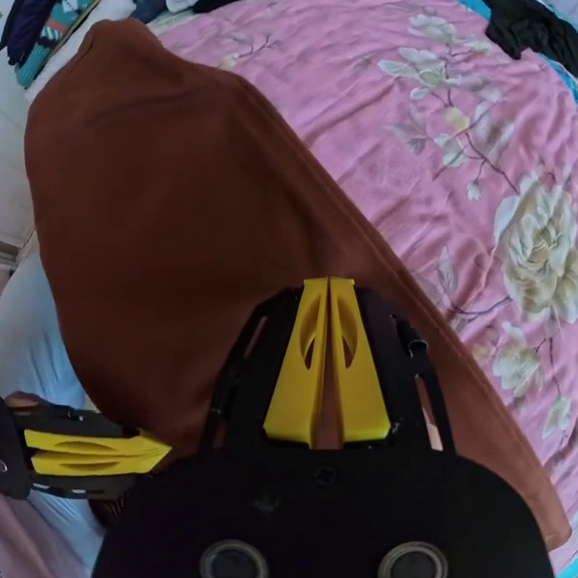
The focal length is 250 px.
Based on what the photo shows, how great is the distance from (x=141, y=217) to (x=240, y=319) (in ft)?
0.471

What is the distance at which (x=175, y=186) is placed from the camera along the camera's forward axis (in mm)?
226

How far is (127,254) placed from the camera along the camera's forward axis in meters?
0.225

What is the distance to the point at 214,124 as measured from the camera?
0.220 m

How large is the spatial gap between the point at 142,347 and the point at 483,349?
13.24 inches

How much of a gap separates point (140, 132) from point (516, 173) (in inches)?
18.06

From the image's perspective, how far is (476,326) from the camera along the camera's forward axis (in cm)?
19.9

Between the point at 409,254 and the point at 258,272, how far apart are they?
144 mm

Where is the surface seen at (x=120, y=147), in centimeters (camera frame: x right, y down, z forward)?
(-19.6, -15.4, 22.2)

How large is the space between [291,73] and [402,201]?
221 mm

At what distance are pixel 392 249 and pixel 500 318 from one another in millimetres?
141

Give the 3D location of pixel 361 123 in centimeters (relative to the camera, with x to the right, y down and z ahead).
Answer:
(7.7, -18.9, 23.8)

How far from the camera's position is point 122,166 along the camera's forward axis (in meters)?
0.226

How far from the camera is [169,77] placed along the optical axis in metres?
0.200

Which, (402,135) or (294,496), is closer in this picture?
(294,496)

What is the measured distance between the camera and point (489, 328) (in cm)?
19.7

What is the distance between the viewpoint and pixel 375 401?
6.4cm

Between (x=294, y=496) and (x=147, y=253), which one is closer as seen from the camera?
(x=294, y=496)

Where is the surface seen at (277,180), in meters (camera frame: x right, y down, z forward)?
(-0.013, -0.098, 0.214)

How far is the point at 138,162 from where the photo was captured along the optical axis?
0.225 meters

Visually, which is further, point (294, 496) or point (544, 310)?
point (544, 310)
